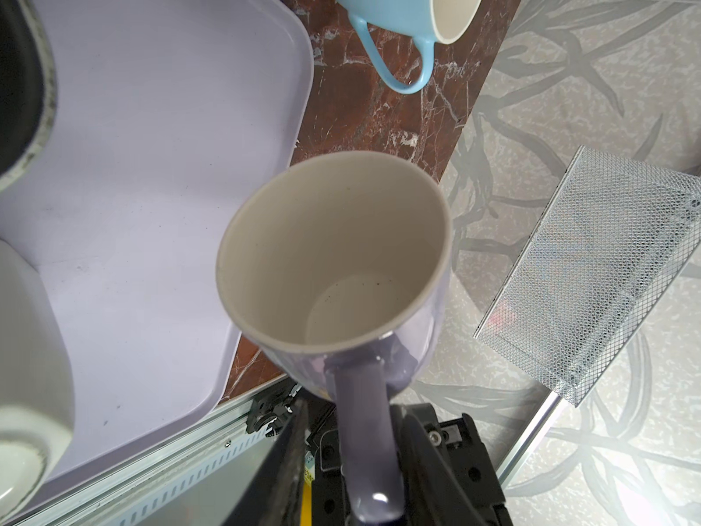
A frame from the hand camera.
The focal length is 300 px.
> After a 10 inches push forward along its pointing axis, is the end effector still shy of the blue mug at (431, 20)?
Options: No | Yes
No
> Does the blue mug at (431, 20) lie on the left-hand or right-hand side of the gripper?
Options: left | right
right
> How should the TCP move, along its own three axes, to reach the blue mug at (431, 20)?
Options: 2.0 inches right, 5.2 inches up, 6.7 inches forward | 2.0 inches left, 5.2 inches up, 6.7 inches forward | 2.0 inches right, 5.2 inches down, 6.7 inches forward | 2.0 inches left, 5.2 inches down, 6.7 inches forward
2.0 inches right, 5.2 inches up, 6.7 inches forward
